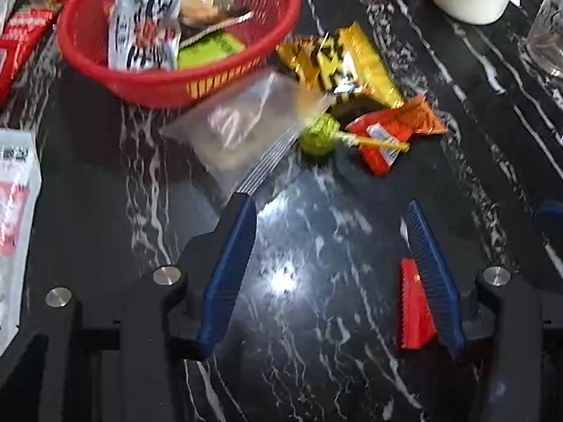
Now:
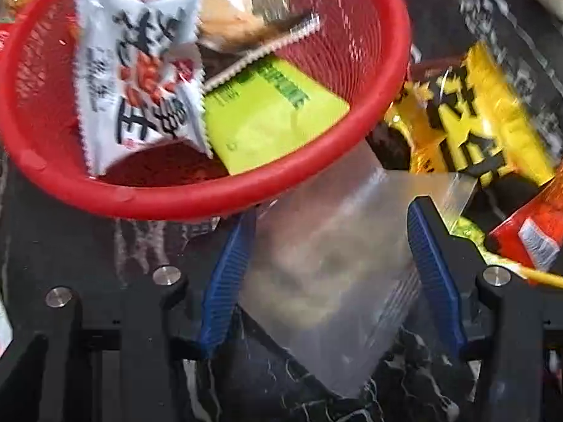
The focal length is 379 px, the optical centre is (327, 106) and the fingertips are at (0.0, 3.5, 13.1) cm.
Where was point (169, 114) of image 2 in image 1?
[158, 54]
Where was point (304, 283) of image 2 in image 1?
[223, 140]
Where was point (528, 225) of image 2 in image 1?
[376, 127]
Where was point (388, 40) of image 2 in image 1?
[282, 15]
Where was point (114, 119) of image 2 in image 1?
[127, 55]
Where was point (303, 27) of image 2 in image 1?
[242, 16]
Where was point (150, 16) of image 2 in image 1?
[154, 0]
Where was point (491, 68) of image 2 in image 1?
[361, 37]
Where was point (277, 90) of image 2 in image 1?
[221, 49]
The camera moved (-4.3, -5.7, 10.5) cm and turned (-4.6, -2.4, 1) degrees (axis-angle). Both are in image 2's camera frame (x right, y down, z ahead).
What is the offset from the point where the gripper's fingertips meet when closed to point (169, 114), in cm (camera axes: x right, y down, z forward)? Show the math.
Same point in image 1: (158, 54)
Lens distortion: too large to triangulate
Depth by eye ≈ 13.1 cm
Right of the camera ≈ -5.8 cm
Down from the camera ≈ 0.3 cm
Offset = (right, down, depth) − fingertips = (-5.8, 0.3, 13.1) − (0.0, 3.5, 13.1) = (-5.8, -3.2, 0.0) cm
Would closing now pinch that exact spot? no
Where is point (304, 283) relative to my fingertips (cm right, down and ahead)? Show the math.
Same point in image 1: (223, 140)
Lens distortion: too large to triangulate
Depth by eye ≈ 12.6 cm
Right of the camera ≈ -0.8 cm
Down from the camera ≈ 6.4 cm
Offset = (right, down, depth) − fingertips = (-0.8, 6.4, 12.6) − (0.0, 3.5, 13.1) = (-0.8, 2.9, -0.5) cm
Would closing now pinch that exact spot? no
